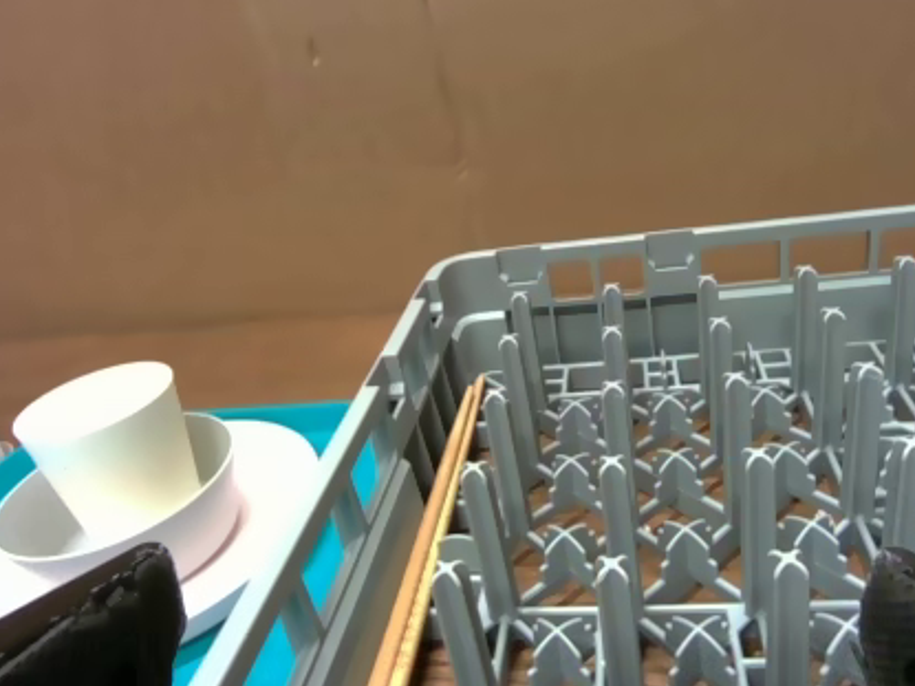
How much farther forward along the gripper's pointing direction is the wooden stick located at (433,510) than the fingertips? ~0.211 metres
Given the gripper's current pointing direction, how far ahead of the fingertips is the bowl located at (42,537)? ~0.219 metres
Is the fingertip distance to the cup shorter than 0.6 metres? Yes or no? Yes
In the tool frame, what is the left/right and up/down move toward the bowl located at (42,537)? Left 0.252 metres, down 0.187 metres
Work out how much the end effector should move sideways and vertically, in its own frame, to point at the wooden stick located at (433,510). Left 0.044 metres, down 0.161 metres
